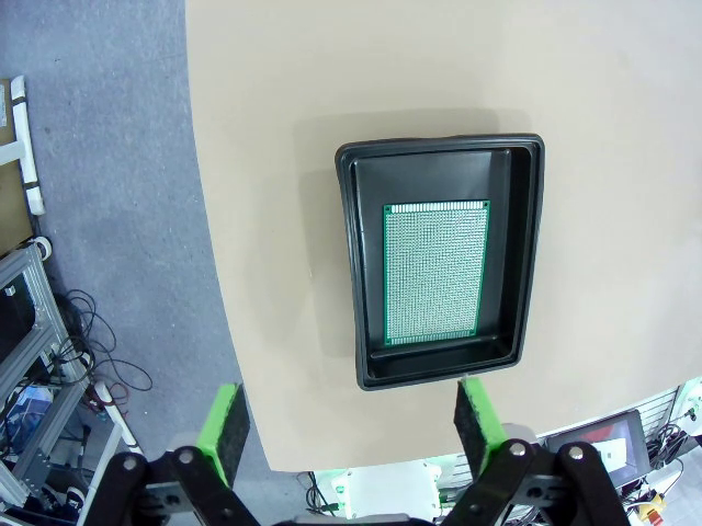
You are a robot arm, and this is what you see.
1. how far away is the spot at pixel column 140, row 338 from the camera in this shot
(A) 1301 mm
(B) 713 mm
(A) 1301 mm
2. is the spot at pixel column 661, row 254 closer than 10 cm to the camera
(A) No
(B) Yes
(A) No
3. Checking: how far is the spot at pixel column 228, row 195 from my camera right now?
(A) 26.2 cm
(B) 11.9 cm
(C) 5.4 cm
(A) 26.2 cm
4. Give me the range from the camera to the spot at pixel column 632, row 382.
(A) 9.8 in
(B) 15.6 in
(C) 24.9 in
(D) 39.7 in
(B) 15.6 in
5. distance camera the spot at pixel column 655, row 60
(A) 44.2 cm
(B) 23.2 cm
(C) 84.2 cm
(B) 23.2 cm
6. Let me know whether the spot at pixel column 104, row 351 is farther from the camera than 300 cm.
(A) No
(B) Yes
(A) No
